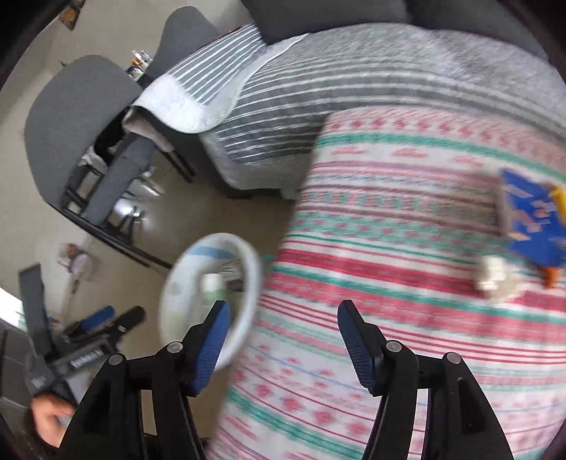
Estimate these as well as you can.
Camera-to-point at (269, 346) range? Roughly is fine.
The distance from the camera to the point at (269, 346) is 18 cm.

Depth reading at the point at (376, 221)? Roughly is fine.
Relative to the camera, the point at (376, 221) sits at a depth of 18 cm.

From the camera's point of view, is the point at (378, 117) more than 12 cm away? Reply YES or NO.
YES.

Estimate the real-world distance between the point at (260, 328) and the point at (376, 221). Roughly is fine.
The straight-line distance between the point at (260, 328) and the point at (376, 221) is 14 cm.

